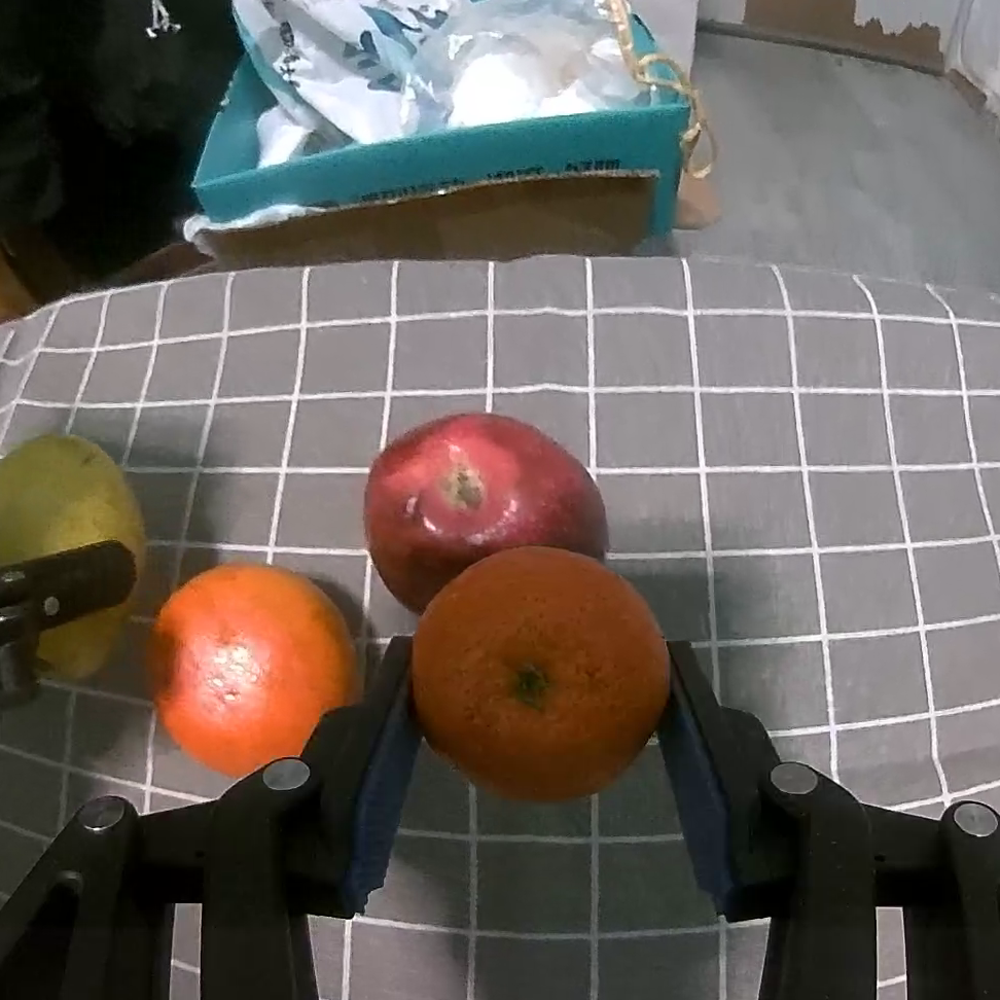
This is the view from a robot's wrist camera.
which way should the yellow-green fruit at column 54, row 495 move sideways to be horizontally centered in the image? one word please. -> right
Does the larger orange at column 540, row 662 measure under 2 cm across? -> No.
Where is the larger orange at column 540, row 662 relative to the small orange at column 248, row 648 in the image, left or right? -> right
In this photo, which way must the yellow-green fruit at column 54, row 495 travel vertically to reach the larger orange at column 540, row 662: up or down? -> down
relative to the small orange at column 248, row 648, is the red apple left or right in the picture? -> right
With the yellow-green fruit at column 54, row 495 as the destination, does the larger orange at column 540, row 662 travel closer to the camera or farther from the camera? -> farther
